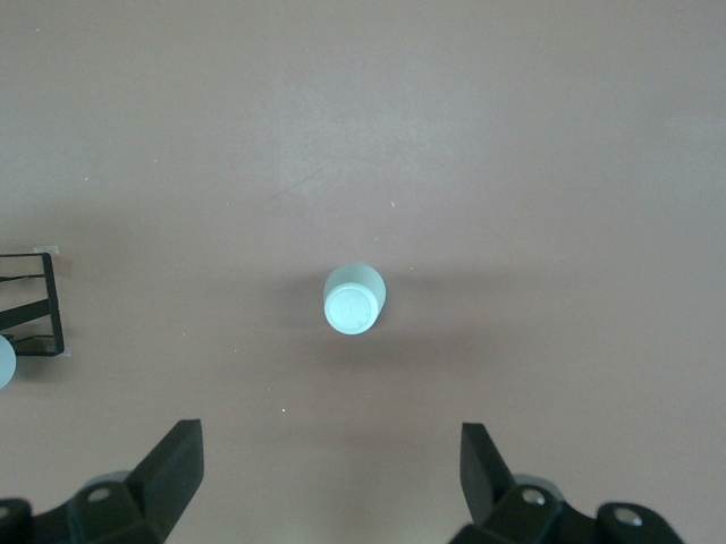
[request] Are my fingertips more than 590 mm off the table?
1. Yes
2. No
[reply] 2
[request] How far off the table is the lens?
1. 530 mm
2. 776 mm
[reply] 1
